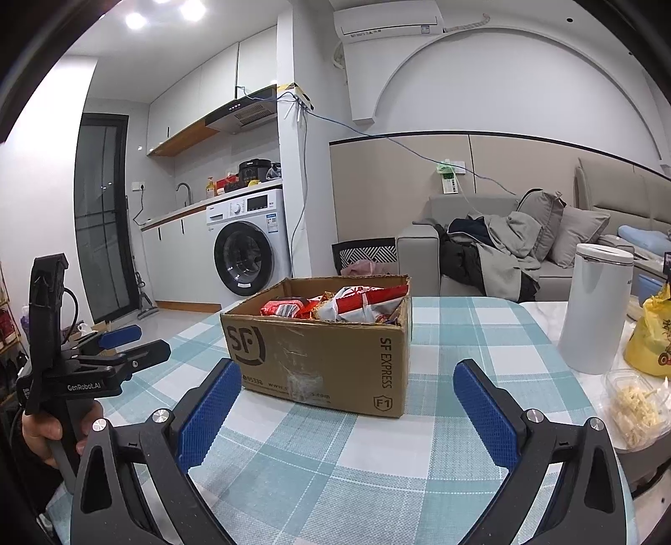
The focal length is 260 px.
Would you say the brown SF cardboard box seen at column 318, row 357 lies more than 0.4 m from where the camera is? Yes or no?
No.
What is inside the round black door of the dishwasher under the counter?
It's a washing machine, not a dishwasher.
What's the 3D distance the brown SF cardboard box seen at column 318, row 357 to the spot at column 135, row 255? (in metres)
~2.80 m.
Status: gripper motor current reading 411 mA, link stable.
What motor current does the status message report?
The status message reports a motor current of 411 mA.
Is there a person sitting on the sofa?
No, nobody is sitting on the sofa.
Depth reading at the teal checked tablecloth seen at column 335, row 452? (in metres)
~0.19 m.
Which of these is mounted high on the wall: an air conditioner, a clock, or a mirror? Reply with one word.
Conditioner
Using depth, how far is the teal checked tablecloth seen at column 335, row 452 from the spot at column 146, row 253? (in metres)
~2.86 m.
